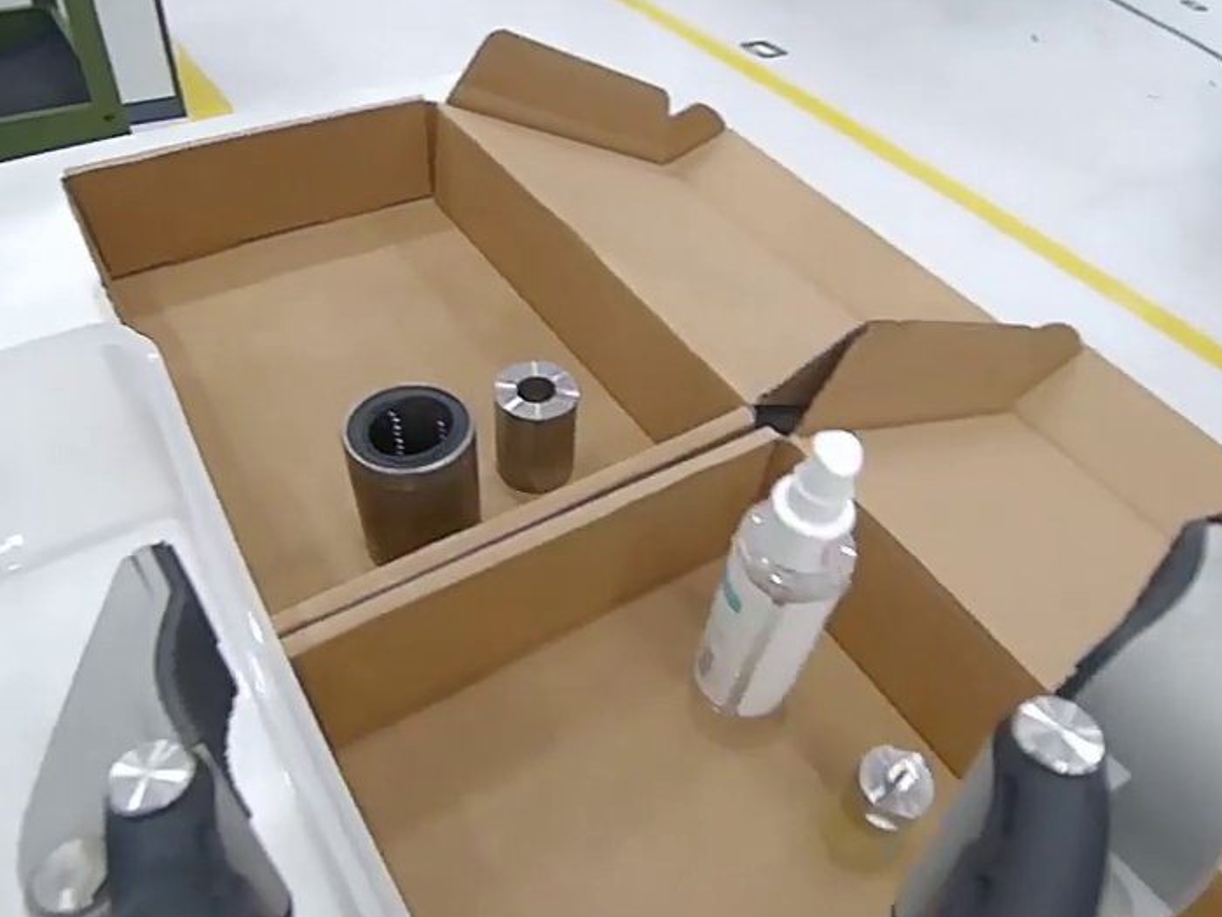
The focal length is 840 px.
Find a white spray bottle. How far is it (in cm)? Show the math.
Location: (774, 599)
Edge pixels: (730, 545), (839, 600)
Size in the image = √((839 - 730)² + (600 - 545)²) = 122 px
Physical size ≈ 4.0 cm
Distance from the camera = focal length · physical size / size in the image = 840 · 4.0 / 122 = 27.5 cm
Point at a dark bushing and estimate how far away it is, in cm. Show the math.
Location: (407, 468)
Edge pixels: (351, 483), (476, 457)
Size in the image = √((476 - 351)² + (483 - 457)²) = 128 px
Physical size ≈ 4.8 cm
Distance from the camera = focal length · physical size / size in the image = 840 · 4.8 / 128 = 31.5 cm
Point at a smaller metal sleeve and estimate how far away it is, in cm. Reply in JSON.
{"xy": [533, 423], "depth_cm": 37.2}
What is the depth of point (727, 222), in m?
0.589
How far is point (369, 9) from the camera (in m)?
2.302
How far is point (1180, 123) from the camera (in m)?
2.567
